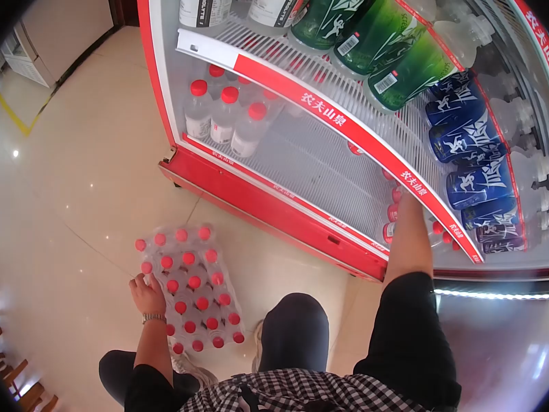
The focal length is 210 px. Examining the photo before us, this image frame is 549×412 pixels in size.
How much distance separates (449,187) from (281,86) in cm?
31.5

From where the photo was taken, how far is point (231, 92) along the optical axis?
1.121 feet

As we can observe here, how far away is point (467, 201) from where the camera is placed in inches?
9.63

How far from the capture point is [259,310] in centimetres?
75.2

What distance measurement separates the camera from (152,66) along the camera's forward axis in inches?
9.33

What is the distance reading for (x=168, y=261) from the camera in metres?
0.483

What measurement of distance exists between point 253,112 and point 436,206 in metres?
0.361

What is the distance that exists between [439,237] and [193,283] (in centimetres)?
67.5

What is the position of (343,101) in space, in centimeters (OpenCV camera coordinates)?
(15.8, -24.5, 43.0)

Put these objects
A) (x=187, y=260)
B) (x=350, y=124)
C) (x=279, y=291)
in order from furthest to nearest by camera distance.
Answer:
(x=279, y=291)
(x=187, y=260)
(x=350, y=124)

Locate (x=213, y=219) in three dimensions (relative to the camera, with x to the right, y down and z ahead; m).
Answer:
(-0.235, 0.049, 0.788)

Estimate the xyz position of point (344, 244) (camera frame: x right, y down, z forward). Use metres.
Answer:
(0.225, 0.122, 0.651)

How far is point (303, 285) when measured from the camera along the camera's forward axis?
816 millimetres

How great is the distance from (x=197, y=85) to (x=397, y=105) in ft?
1.108

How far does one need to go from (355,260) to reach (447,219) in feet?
1.313

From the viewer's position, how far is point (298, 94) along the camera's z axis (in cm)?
22.4

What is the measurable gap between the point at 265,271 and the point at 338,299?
0.353 meters

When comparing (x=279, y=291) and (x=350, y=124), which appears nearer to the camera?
(x=350, y=124)

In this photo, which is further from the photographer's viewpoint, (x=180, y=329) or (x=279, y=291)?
(x=279, y=291)

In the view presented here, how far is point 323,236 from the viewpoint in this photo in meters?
0.647

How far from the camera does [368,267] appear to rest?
2.162ft

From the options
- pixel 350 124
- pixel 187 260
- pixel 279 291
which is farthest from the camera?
pixel 279 291

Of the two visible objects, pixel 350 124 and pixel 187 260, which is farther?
pixel 187 260
